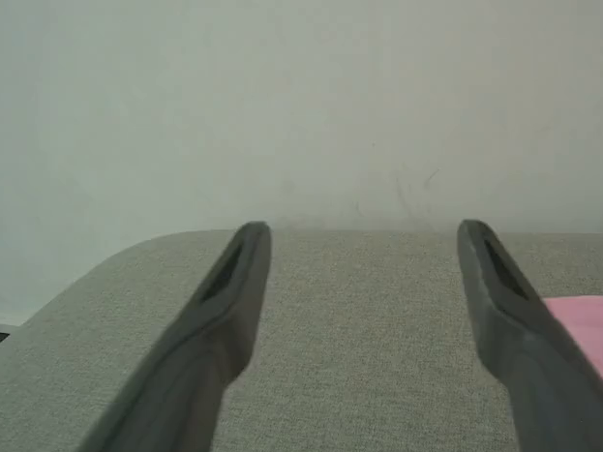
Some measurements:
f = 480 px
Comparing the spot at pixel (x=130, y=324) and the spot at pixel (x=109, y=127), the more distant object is the spot at pixel (x=109, y=127).
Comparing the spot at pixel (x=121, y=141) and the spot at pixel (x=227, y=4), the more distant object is the spot at pixel (x=121, y=141).
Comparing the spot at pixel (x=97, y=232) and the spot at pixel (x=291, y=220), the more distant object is the spot at pixel (x=97, y=232).
